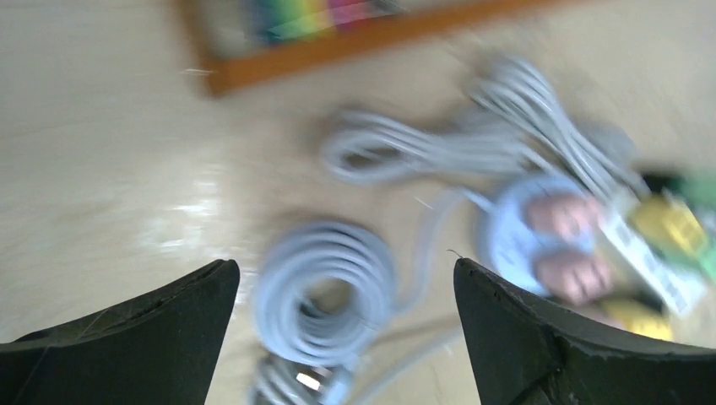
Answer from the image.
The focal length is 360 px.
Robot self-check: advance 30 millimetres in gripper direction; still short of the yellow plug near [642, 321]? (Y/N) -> Y
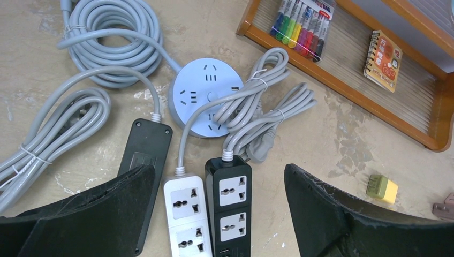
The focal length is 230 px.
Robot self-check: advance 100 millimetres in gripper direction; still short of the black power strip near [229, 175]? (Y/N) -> N
